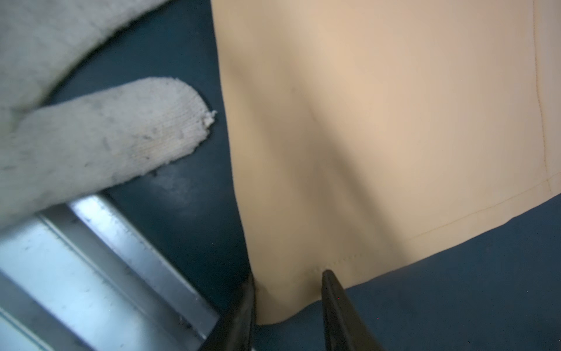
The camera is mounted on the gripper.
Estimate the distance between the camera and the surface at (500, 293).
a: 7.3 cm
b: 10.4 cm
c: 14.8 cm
c: 14.8 cm
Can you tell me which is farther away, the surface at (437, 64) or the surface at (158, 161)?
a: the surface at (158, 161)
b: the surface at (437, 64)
b: the surface at (437, 64)
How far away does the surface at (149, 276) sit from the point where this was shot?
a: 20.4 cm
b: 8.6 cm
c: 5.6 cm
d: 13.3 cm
b: 8.6 cm
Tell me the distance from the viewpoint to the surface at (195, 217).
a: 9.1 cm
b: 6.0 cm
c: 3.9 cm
a: 9.1 cm
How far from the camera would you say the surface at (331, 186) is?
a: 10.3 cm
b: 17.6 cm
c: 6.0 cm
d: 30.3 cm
a: 10.3 cm
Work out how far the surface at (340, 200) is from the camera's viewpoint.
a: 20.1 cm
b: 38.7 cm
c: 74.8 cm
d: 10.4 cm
d: 10.4 cm
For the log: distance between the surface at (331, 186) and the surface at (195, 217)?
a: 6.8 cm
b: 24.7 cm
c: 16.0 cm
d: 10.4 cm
a: 6.8 cm
